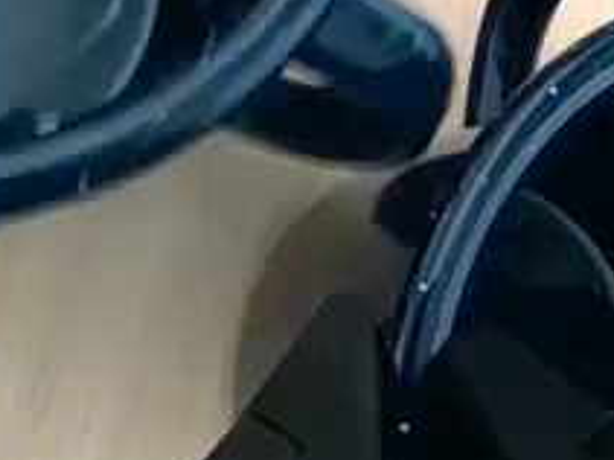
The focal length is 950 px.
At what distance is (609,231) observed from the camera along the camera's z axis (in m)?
0.154

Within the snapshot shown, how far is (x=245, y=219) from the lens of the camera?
0.589ft

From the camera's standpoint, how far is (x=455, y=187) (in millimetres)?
95

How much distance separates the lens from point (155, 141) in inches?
3.39

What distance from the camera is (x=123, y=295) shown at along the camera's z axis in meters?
0.171

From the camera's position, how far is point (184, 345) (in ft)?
0.572

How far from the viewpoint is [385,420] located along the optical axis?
87 millimetres

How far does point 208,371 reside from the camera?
17.6 cm

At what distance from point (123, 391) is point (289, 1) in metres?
0.100

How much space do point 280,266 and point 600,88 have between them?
0.092 meters

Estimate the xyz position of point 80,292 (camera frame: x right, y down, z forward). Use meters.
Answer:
(-0.040, 0.011, 0.168)

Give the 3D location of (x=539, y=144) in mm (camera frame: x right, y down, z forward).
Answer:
(24, -9, 97)

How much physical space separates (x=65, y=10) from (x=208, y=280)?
5.5 centimetres

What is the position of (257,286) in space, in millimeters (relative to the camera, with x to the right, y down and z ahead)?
(-9, 10, 180)

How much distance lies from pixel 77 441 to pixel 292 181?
6.1 centimetres

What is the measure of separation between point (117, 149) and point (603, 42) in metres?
0.052

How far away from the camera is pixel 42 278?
166mm
